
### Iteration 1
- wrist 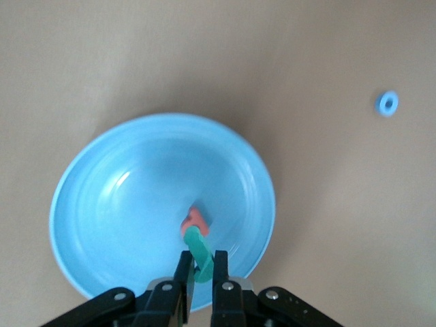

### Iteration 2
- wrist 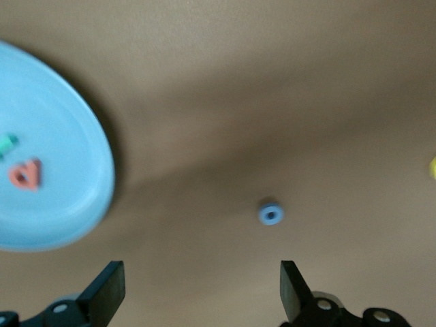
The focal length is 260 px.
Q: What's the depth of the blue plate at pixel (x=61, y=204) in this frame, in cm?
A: 27.1
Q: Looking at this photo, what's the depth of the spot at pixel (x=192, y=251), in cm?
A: 31.5
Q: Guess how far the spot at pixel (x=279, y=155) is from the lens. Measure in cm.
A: 27.3
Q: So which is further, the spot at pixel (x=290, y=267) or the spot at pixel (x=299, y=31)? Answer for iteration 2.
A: spot at pixel (x=299, y=31)
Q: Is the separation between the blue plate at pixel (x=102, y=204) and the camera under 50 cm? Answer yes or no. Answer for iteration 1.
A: Yes.
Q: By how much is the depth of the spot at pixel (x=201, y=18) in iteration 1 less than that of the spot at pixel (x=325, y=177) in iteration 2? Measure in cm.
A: 5.9
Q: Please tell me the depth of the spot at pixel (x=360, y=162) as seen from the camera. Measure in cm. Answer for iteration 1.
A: 30.6
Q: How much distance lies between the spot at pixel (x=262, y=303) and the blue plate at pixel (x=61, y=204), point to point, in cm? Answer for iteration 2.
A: 28.1
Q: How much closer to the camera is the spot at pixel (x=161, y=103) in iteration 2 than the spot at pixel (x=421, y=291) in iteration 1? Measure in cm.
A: 14.7
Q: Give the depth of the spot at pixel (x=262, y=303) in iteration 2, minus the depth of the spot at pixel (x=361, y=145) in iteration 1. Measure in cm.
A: 5.7
